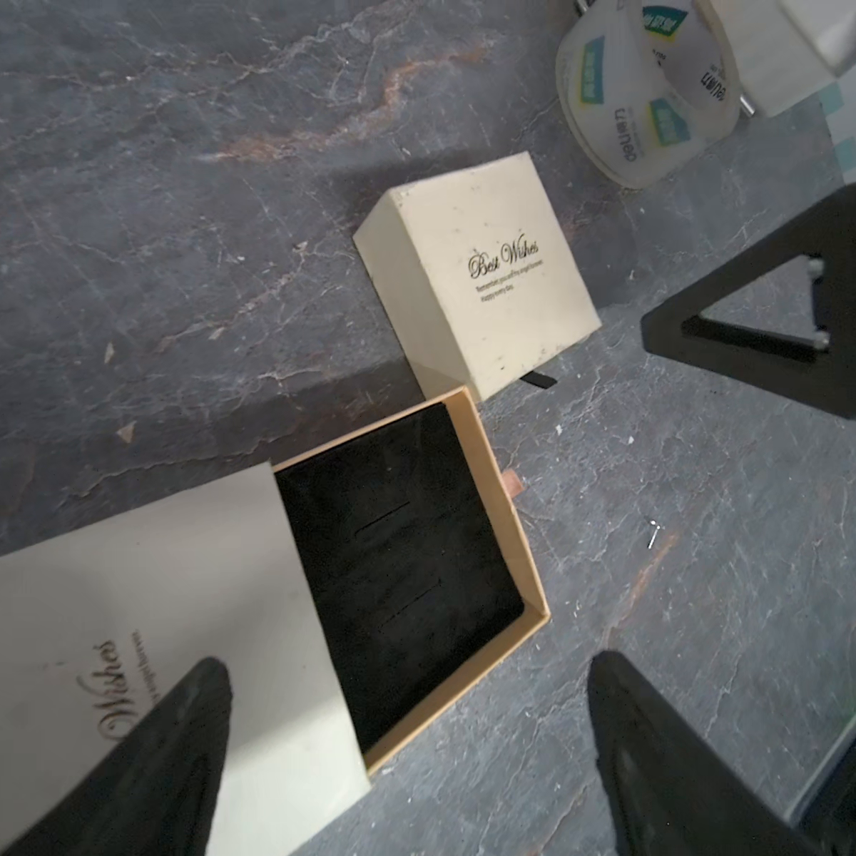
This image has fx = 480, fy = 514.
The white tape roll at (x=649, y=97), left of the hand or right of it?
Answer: right
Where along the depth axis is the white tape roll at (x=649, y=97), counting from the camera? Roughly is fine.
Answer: 252 millimetres
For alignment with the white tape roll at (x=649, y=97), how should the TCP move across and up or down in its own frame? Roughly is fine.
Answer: 128 millimetres to the right, then 114 millimetres up
